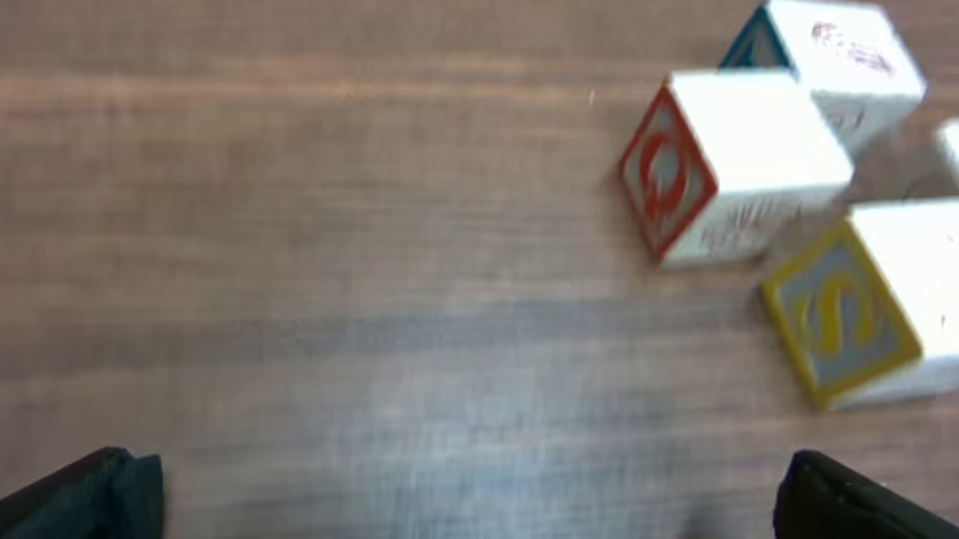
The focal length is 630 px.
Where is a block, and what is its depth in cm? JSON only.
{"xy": [733, 162], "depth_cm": 11.9}
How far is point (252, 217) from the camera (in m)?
0.135
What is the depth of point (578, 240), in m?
0.142
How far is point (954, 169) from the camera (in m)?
0.129
